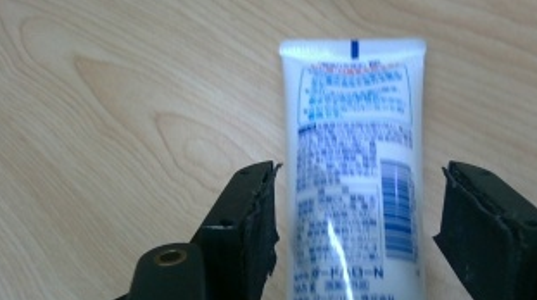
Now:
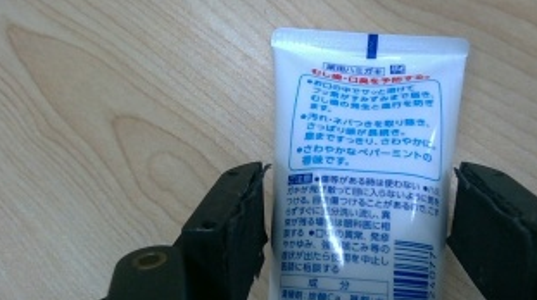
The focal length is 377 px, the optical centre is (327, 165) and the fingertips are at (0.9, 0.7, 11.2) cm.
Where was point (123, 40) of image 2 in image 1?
[164, 61]
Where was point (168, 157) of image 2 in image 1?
[199, 141]
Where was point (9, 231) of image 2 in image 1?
[68, 206]
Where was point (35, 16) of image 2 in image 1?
[97, 50]
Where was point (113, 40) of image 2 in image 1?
[156, 62]
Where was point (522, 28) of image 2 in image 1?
[465, 34]
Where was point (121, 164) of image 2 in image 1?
[162, 148]
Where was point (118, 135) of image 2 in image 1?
[159, 127]
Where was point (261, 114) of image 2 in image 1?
[273, 105]
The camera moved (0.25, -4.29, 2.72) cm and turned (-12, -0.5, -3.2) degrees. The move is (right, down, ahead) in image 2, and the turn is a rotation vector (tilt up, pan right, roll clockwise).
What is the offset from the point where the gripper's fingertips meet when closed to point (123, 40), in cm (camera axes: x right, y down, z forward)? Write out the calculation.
In image 1: (164, 61)
Lens distortion: small
With the camera's turn undone = (164, 61) rotated by (12, 0.5, 3.2) degrees = (163, -40)
Shift in y = -40 - 40 = -80 px
Pixels from centre = -40 - 165 = -205 px
Depth = (focal length * move down - pixels from centre * move ahead) / shift = (377 * (-4.29) - (-205) * 2.72) / (-80) = (-1617.33 - (-557.6)) / (-80) = -1059.73 / (-80) = 13.2 cm
Right of the camera = (x - centre x) * depth / focal length = (123 - 327) * 13.2 / 377 = -7.1 cm
Down from the camera = (y - centre y) * depth / focal length = (40 - 165) * 13.2 / 377 = -4.4 cm
Offset = (right, down, depth) - fingertips = (-7.1, -4.4, 13.2) - (0.9, 0.7, 11.2) = (-8.0, -5.1, 2.0) cm
Between the fingers? no
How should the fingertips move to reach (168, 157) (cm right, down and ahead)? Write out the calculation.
In image 1: (199, 141)
Lens distortion: small
With the camera's turn undone = (199, 141) rotated by (12, 0.5, 3.2) degrees = (202, 52)
Shift in y = 52 - 157 = -105 px
Pixels from centre = 52 - 165 = -113 px
Depth = (focal length * move down - pixels from centre * move ahead) / shift = (377 * (-4.29) - (-113) * 2.72) / (-105) = (-1617.33 - (-307.36)) / (-105) = -1309.97 / (-105) = 12.5 cm
Right of the camera = (x - centre x) * depth / focal length = (168 - 327) * 12.5 / 377 = -5.3 cm
Down from the camera = (y - centre y) * depth / focal length = (157 - 165) * 12.5 / 377 = -0.3 cm
Offset = (right, down, depth) - fingertips = (-5.3, -0.3, 12.5) - (0.9, 0.7, 11.2) = (-6.2, -1.0, 1.3) cm
Between the fingers? no
